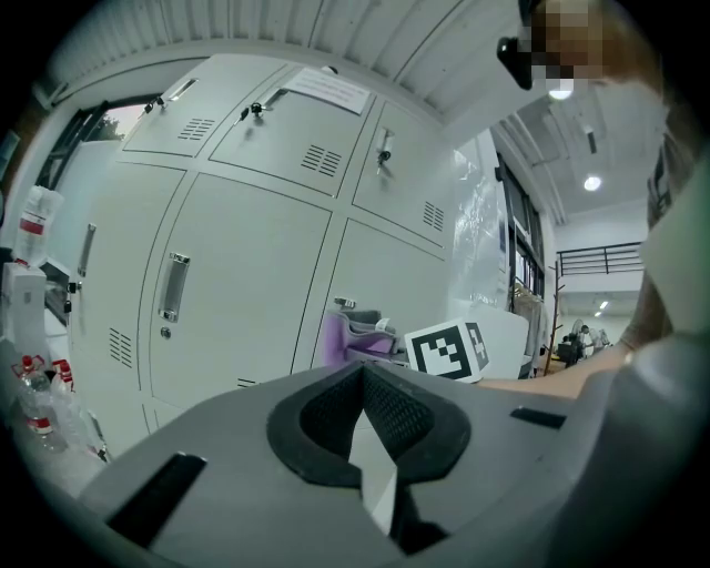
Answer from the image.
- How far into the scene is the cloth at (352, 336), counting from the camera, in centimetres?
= 25.0
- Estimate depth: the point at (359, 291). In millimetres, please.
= 302
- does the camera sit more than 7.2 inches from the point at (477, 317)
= yes
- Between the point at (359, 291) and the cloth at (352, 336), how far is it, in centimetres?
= 8.6
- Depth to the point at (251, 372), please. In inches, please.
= 8.9
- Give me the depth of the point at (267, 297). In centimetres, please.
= 24.4
